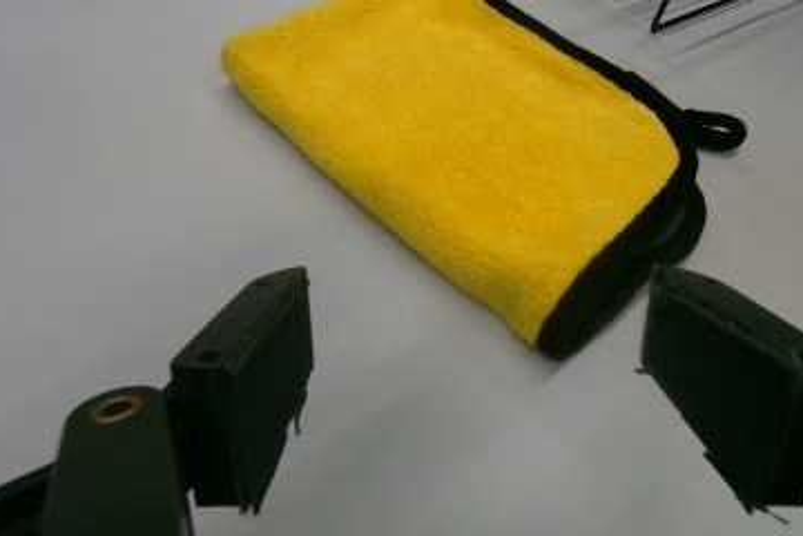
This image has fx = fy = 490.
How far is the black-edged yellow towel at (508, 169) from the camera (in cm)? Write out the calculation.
Physical size ≈ 22.0 cm
Endpoints: (244, 34), (681, 257)
Size in pixels = sqrt((681 - 244)^2 + (257 - 34)^2) = 491 px
Distance from the camera = focal length * physical size / size in pixels = 490 * 22.0 / 491 = 22.0 cm
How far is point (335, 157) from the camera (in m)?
0.199
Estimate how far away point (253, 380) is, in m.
0.071
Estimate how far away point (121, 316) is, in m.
0.162
